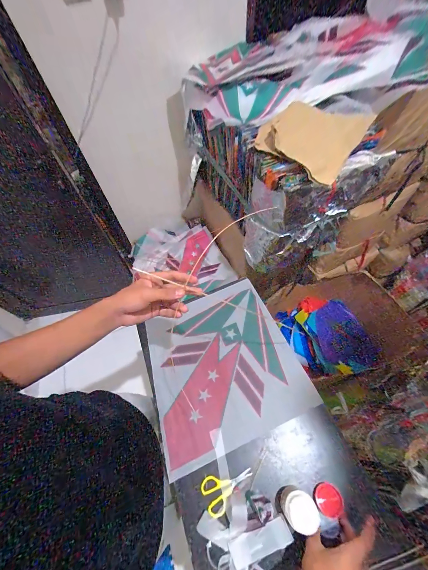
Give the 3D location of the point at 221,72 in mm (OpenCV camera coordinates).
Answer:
(21, -636, 687)

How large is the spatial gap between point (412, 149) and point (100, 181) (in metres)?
1.17

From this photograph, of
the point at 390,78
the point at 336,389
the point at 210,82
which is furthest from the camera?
the point at 336,389

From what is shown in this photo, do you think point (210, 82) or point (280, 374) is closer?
point (280, 374)

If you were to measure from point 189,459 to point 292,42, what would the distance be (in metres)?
1.31

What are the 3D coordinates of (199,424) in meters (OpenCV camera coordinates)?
(-0.037, 0.349, 0.565)

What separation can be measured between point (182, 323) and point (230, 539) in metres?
0.48

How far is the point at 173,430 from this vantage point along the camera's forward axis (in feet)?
1.86

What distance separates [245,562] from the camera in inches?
16.67

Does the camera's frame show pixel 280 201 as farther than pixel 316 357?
No

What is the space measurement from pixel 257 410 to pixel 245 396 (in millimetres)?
43

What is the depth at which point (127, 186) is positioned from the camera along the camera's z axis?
40.43 inches

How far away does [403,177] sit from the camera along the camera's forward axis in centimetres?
81.6

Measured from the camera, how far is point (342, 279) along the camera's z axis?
119.8cm

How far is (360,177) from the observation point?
0.63 m

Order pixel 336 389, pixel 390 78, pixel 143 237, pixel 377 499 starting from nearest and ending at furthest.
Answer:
pixel 377 499 → pixel 390 78 → pixel 336 389 → pixel 143 237

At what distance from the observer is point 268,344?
65.7 centimetres

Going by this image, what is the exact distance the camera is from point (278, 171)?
1.951 feet

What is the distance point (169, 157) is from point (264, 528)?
1.20 metres

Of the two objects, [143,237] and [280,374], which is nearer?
[280,374]

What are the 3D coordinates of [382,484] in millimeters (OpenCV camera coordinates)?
(386, 457, 521)

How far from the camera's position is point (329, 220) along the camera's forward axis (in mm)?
735

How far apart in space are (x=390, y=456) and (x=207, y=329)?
55.6 centimetres
